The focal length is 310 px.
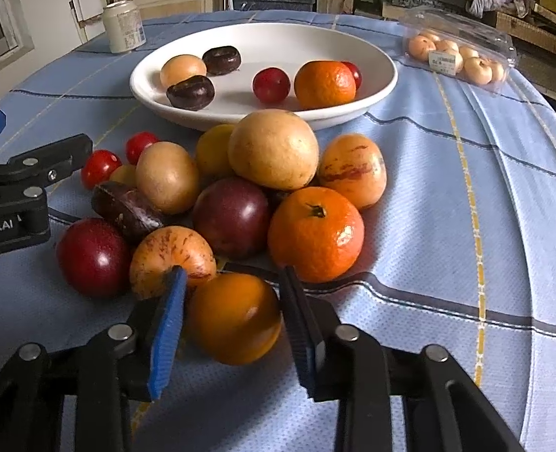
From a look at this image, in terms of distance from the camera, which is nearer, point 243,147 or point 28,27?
point 243,147

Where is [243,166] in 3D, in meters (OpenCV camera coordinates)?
(-0.016, -0.028, 0.140)

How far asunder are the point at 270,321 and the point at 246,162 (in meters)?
0.07

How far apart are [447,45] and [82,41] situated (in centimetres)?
158.8

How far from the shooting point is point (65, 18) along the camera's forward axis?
0.93m

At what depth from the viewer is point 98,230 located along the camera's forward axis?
0.425 ft

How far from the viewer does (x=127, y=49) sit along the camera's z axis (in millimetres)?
394

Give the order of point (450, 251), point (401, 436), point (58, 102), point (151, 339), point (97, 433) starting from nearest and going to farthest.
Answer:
1. point (97, 433)
2. point (151, 339)
3. point (401, 436)
4. point (450, 251)
5. point (58, 102)

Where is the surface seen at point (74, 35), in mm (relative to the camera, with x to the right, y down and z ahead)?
(-970, -933, 1032)

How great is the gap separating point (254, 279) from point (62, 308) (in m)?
0.11

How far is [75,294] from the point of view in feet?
0.46

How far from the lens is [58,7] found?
869 millimetres

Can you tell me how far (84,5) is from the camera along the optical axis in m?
0.99

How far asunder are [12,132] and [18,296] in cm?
26.1

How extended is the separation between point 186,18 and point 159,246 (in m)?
0.61

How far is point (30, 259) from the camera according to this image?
0.15 meters

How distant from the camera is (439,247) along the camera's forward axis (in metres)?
0.16

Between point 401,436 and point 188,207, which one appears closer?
point 401,436

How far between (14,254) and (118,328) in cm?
15.8

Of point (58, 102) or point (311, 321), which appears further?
point (58, 102)

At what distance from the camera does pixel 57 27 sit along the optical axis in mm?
919

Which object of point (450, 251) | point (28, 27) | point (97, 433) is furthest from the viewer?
point (28, 27)

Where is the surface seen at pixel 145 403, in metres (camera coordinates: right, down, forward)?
(-0.055, 0.080, 0.109)
